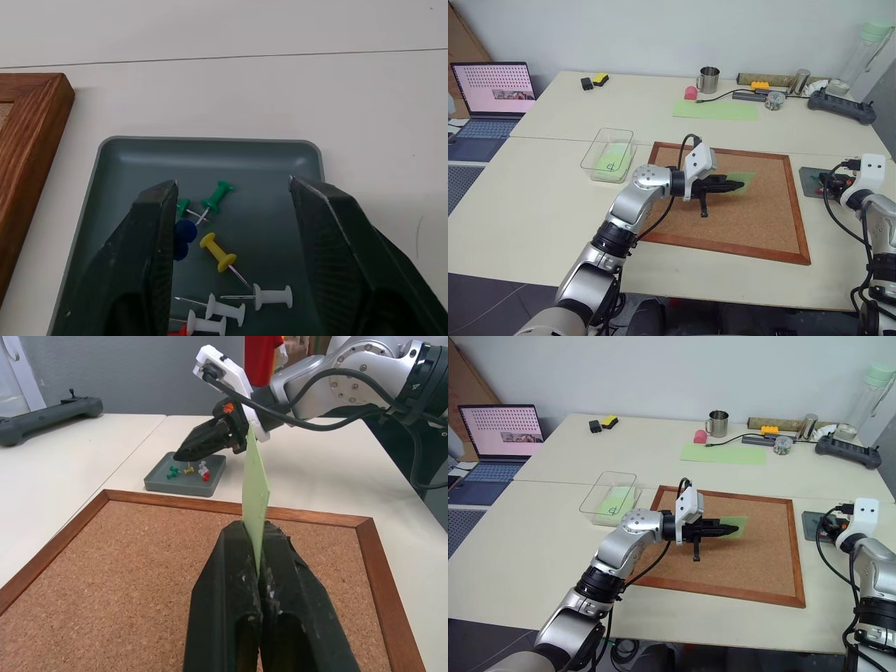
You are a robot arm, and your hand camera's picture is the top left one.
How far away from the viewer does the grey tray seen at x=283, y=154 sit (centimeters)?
Somewhere near 14.7cm.
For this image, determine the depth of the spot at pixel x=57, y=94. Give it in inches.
It's 6.1in away.
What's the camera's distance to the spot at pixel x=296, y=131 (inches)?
Its depth is about 6.5in.
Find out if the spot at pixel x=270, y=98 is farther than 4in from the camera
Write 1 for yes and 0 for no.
1
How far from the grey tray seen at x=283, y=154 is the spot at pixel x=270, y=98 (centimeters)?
My estimate is 4.4cm.
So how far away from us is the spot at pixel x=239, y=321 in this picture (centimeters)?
Somewhere near 11.4cm.
